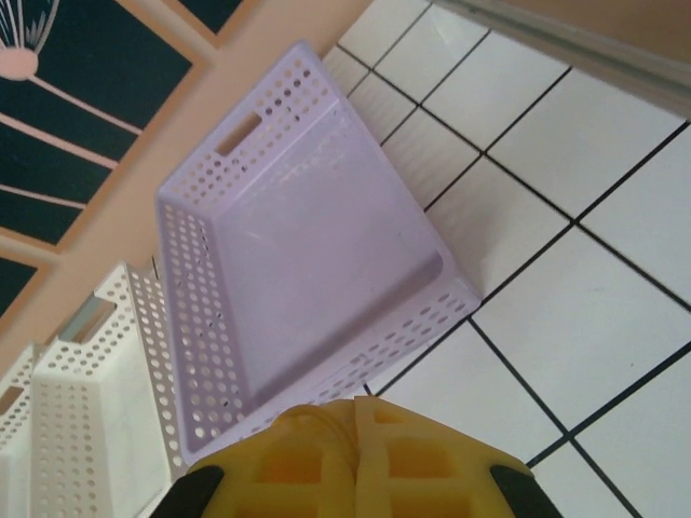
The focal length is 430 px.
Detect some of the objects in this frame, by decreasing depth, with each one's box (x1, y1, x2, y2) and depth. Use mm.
1. white plastic basket: [31, 265, 171, 518]; 517 mm
2. purple plastic basket: [157, 42, 479, 464]; 436 mm

